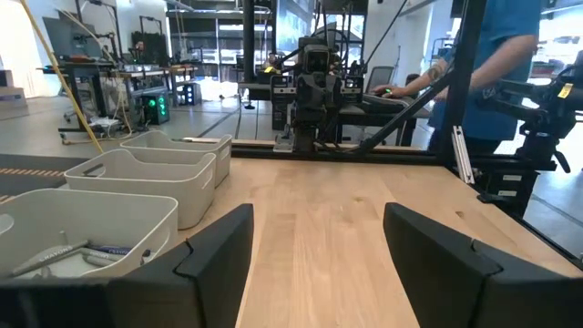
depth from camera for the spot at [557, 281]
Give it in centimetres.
4.5 centimetres

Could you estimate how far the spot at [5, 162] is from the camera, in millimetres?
2979 millimetres

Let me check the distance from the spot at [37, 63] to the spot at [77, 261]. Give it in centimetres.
582.7 centimetres

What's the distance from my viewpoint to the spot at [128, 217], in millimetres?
369 millimetres

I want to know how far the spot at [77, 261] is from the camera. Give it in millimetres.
355 millimetres

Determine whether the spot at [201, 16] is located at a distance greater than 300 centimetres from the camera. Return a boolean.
true

